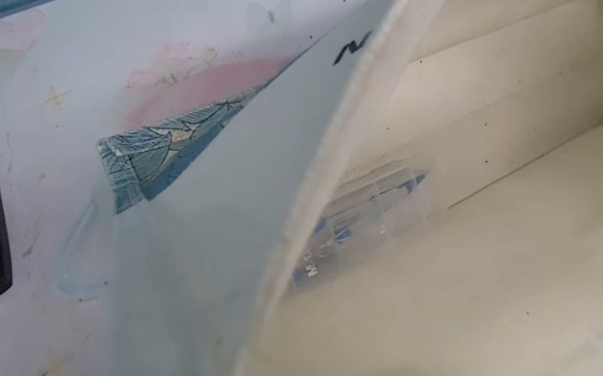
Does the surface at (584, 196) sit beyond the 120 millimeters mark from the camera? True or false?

true

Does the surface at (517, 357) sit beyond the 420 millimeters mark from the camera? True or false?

false

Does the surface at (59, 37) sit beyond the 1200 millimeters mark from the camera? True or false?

false

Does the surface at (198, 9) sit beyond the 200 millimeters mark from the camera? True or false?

true

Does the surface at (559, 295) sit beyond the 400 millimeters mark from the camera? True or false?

false

